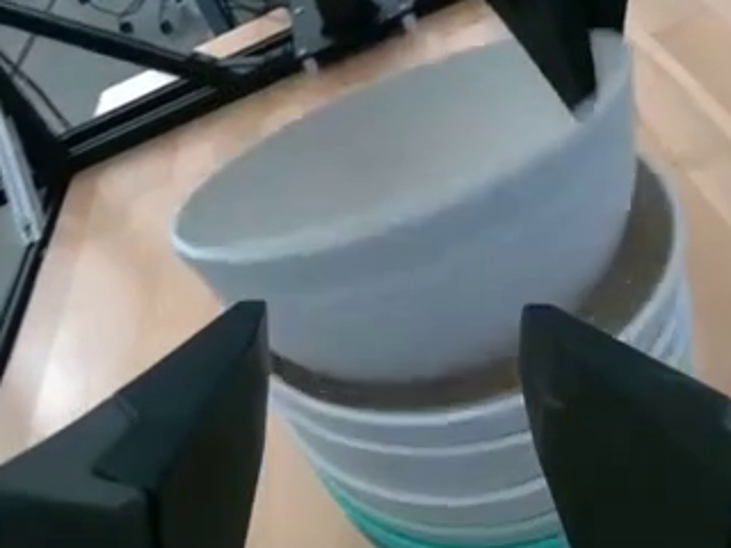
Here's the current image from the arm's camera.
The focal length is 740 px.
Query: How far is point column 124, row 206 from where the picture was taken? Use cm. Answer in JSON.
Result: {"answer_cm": 69.7}
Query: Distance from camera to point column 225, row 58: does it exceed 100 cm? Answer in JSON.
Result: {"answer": false}
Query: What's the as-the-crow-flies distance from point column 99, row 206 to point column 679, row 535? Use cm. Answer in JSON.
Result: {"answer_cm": 71.5}
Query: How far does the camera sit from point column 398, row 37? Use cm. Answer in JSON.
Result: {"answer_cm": 70.8}
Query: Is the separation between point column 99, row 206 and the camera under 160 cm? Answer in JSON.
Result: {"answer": true}
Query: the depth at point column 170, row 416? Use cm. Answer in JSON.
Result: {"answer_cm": 7.1}
